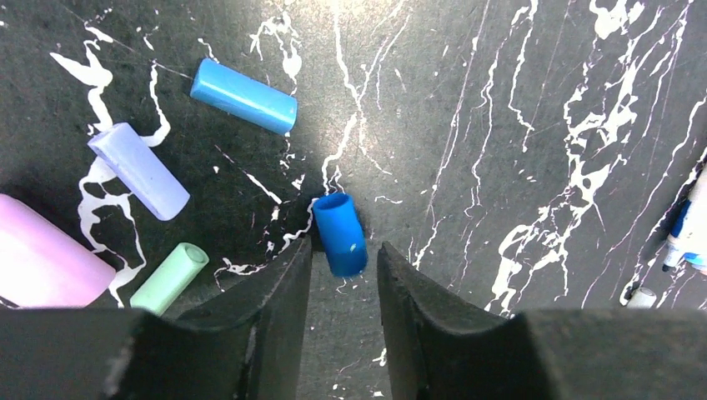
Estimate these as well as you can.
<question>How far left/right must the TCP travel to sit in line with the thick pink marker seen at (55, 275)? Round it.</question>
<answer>Left 3 inches</answer>
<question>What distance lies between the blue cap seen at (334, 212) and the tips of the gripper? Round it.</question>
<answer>1 inch</answer>
